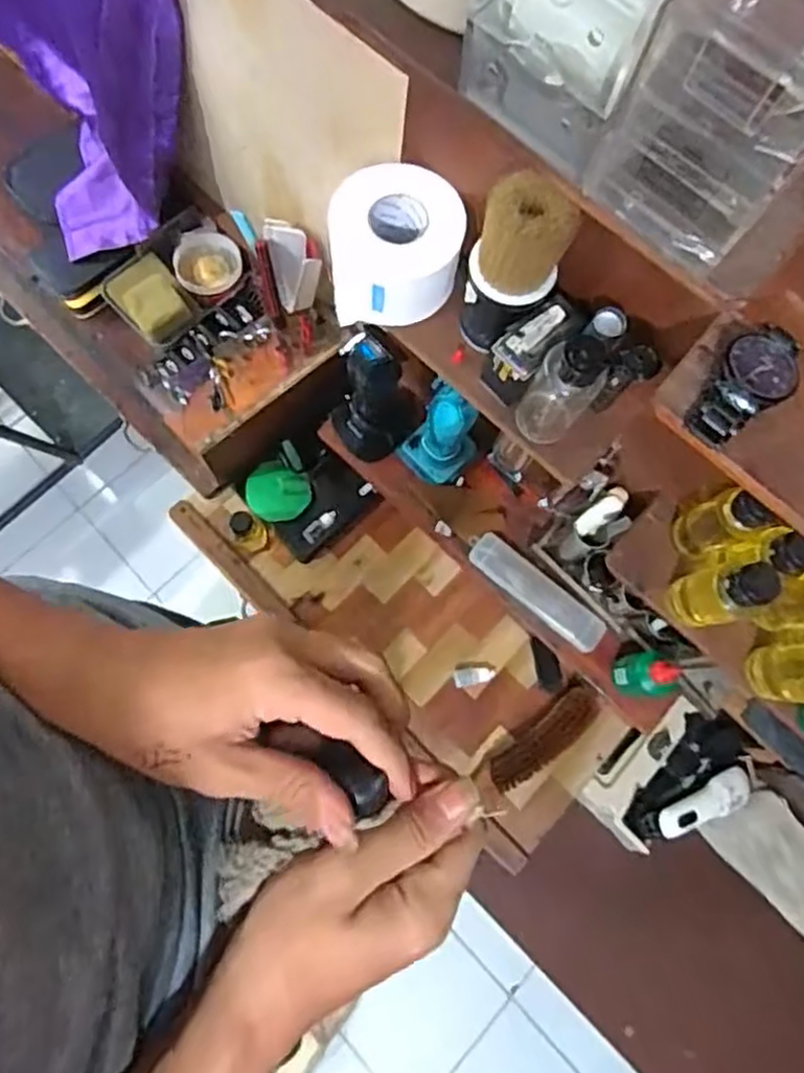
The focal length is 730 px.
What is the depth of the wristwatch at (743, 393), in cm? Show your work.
Opposite edges: (685, 422), (797, 343)
Actual span ≈ 7.1 cm
Span in the image = √((797 - 685)² + (422 - 343)²) = 137 px
Depth = focal length × actual span / span in the image = 730 × 7.1 / 137 = 37.8 cm
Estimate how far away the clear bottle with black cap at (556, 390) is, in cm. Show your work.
Opposite edges: (595, 338), (530, 444)
Actual span ≈ 8.2 cm
Span in the image = √((595 - 530)² + (444 - 338)²) = 124 px
Depth = focal length × actual span / span in the image = 730 × 8.2 / 124 = 48.3 cm
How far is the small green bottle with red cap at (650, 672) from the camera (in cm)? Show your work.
Opposite edges: (610, 674), (681, 674)
Actual span ≈ 6.9 cm
Span in the image = 681 - 610 = 71 px
Depth = focal length × actual span / span in the image = 730 × 6.9 / 71 = 70.9 cm
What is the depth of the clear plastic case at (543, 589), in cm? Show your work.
Opposite edges: (472, 543), (601, 644)
Actual span ≈ 17.3 cm
Span in the image = √((601 - 472)² + (644 - 543)²) = 164 px
Depth = focal length × actual span / span in the image = 730 × 17.3 / 164 = 77.0 cm
